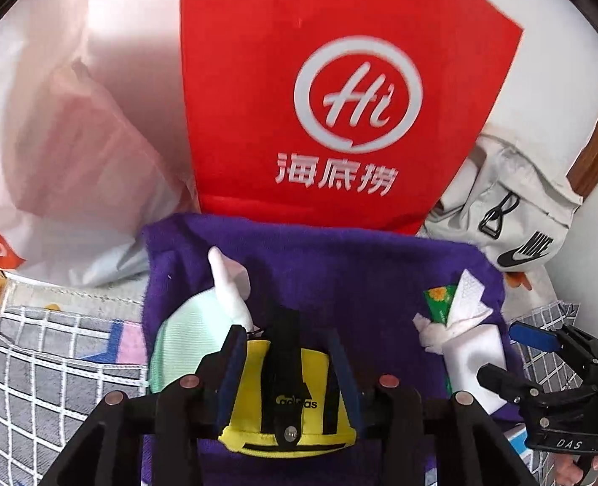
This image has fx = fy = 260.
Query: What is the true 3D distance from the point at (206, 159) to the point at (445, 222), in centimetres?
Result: ~27.0 cm
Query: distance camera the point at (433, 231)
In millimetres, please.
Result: ~303 mm
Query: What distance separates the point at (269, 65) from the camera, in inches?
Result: ~5.0 in
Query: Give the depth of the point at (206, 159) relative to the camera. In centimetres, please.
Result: ~18.0 cm
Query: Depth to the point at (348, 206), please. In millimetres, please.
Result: ~223 mm
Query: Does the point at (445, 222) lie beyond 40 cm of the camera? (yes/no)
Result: No
